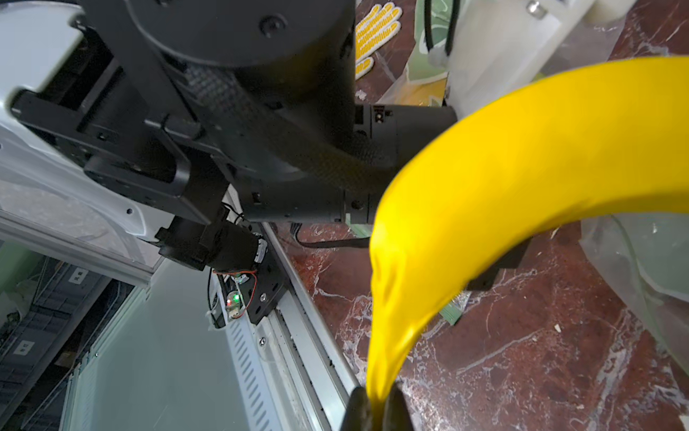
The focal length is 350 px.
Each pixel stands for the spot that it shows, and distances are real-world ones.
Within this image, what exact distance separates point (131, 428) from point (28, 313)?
184.7 centimetres

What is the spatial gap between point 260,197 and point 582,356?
222 millimetres

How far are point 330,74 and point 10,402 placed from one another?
282.1cm

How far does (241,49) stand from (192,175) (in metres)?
0.087

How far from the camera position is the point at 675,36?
0.260 meters

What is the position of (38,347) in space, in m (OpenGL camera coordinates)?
(-1.579, -0.636, -2.021)

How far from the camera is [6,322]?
2.010m

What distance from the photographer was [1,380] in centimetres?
201.5

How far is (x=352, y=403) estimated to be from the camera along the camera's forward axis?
8.7 centimetres

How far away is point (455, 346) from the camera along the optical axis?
28.4 cm

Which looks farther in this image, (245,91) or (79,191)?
(79,191)

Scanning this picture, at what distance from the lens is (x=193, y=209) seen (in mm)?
169

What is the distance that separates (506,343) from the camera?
25.8cm

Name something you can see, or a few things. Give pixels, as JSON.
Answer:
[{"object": "banana", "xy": [591, 165]}]

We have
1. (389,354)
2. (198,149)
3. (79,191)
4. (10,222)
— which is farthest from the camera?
(10,222)

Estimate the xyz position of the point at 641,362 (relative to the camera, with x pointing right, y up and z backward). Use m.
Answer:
(0.177, -0.082, -0.201)

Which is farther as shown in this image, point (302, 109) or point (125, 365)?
point (125, 365)

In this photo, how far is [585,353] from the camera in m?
0.222
